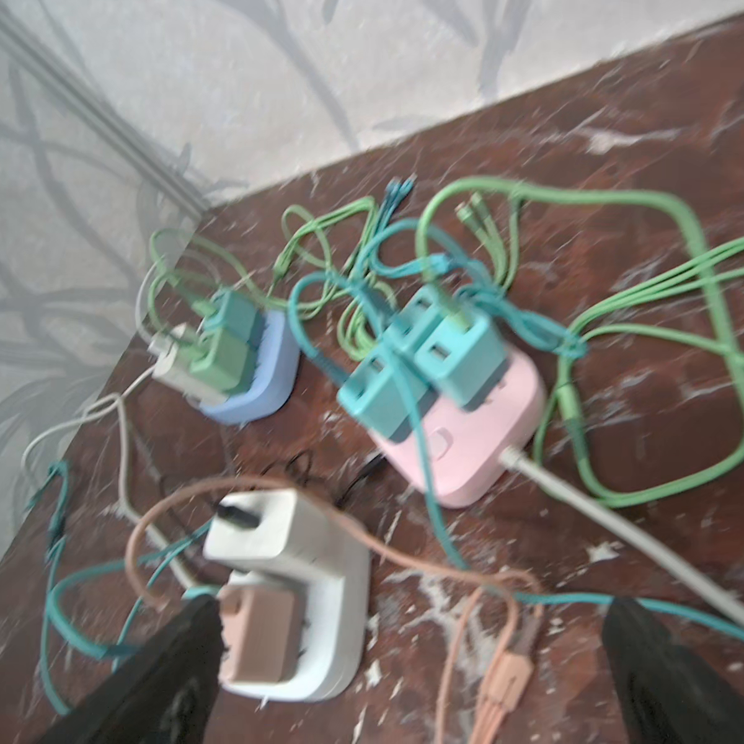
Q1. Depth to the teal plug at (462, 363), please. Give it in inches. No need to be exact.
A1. Looking through the camera, the teal plug at (462, 363) is about 9 inches away.

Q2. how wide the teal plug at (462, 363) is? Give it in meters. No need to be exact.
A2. Side to side, the width of the teal plug at (462, 363) is about 0.05 meters.

